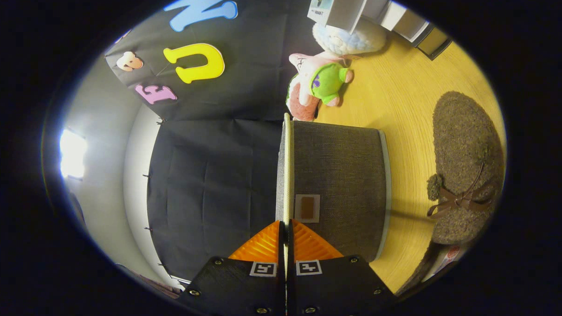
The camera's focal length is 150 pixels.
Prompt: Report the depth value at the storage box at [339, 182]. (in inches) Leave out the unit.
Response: 6.8

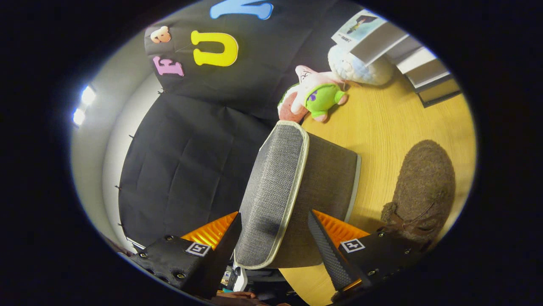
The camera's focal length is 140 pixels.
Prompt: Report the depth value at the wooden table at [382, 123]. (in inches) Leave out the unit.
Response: 7.8

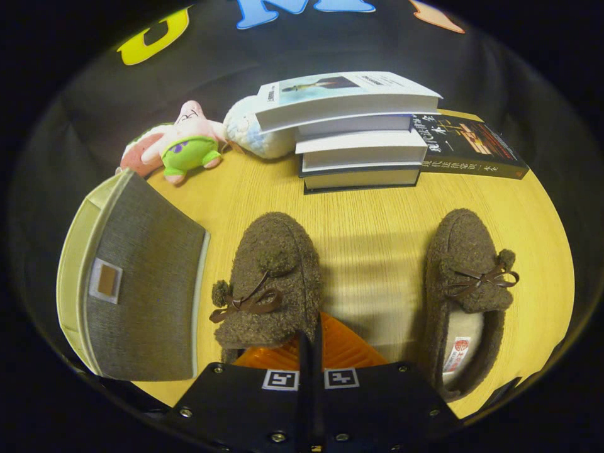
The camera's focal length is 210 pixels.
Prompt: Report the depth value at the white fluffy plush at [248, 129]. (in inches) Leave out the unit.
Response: 12.2

